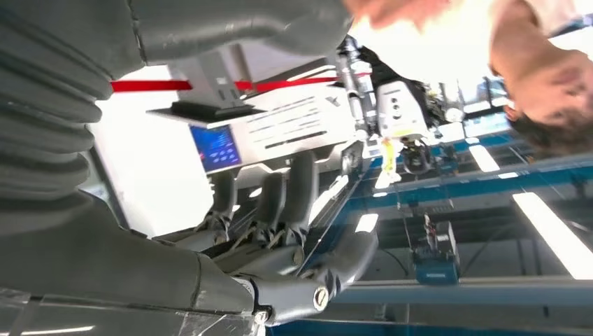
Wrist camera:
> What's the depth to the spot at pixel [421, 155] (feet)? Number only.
6.7
